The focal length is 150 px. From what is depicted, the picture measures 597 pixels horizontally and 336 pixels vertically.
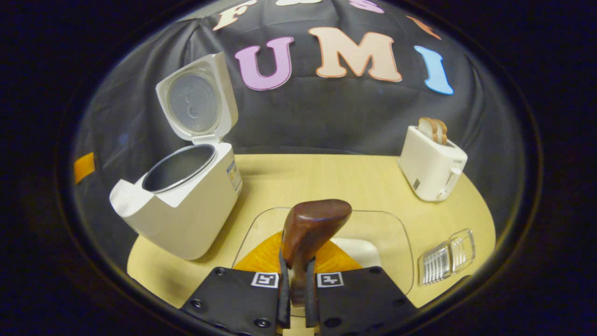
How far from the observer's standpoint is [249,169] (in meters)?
0.520

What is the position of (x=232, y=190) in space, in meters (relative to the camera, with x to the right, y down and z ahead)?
(-0.138, 0.044, 0.295)

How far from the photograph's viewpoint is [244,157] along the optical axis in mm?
612

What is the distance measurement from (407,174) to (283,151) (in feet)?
1.802

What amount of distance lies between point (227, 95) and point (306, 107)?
396mm

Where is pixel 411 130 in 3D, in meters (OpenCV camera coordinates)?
(0.361, -0.150, 0.354)

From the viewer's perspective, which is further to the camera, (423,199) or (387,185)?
(387,185)

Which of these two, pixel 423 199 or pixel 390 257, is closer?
pixel 390 257

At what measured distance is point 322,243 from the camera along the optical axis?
7.9 cm

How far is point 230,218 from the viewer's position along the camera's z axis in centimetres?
31.4

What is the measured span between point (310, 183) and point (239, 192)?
0.197 metres

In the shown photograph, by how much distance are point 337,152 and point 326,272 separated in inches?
25.07

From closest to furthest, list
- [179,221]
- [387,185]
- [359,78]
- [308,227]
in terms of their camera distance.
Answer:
[308,227] < [179,221] < [387,185] < [359,78]

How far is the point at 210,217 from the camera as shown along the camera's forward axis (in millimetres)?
223

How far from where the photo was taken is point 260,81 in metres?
0.522

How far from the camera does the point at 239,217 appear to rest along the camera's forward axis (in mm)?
320

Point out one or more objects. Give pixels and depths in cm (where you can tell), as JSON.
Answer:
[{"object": "wooden spoon", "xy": [310, 231], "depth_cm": 7.2}, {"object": "clear tray", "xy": [401, 247]}]

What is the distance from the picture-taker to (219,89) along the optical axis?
21.9cm
